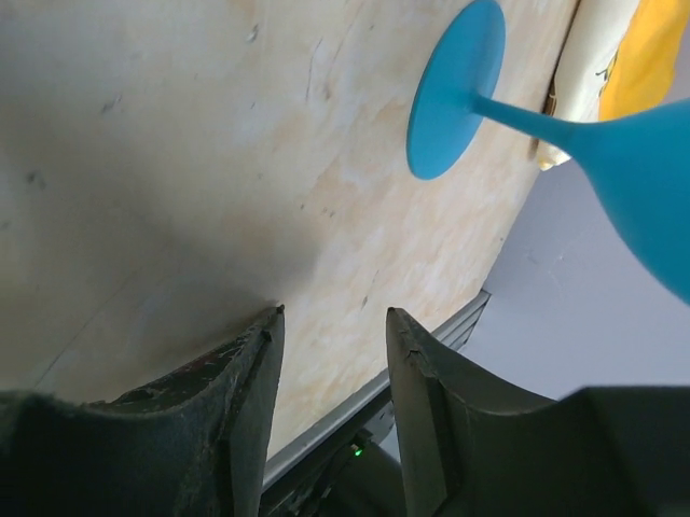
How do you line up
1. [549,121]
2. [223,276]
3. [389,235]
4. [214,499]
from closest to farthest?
[214,499], [223,276], [549,121], [389,235]

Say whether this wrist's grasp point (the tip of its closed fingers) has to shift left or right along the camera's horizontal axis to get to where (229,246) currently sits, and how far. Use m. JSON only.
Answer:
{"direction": "left", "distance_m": 0.028}

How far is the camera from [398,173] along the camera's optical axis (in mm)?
173

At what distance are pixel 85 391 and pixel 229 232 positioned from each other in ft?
0.169

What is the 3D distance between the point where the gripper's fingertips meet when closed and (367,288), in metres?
0.059

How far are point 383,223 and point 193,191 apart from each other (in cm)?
10.2

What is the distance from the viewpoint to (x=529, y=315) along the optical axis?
50.3cm

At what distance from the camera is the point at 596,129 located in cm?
15.0

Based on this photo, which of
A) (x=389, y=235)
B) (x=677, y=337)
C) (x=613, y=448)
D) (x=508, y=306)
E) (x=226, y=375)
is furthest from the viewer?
(x=508, y=306)

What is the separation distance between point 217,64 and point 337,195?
6.6 centimetres

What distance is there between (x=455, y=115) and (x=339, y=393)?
0.166m

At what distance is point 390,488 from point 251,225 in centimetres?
21.4

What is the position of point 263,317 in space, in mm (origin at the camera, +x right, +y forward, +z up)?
(-27, 138, -18)

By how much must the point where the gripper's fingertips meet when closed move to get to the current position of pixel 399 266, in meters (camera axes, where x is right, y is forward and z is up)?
(0.033, 0.079, 0.018)

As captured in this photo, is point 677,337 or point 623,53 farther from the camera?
point 677,337

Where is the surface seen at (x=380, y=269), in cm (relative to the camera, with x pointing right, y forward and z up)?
(1.7, 20.9, -0.4)

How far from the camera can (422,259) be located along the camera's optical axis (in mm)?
252

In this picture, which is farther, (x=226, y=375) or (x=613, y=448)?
(x=226, y=375)

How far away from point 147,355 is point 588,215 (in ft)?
1.527

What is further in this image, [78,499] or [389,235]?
[389,235]

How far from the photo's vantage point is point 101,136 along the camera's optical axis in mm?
75

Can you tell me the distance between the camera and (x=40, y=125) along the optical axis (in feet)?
0.219

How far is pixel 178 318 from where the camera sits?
0.113 m

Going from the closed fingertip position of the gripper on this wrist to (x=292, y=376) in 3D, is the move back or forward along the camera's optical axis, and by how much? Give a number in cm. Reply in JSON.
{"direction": "forward", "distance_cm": 3.9}

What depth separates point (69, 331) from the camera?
89 millimetres

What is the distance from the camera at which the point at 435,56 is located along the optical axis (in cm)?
14.9

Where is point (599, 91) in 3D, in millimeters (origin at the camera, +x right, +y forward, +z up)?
(185, 302, 124)
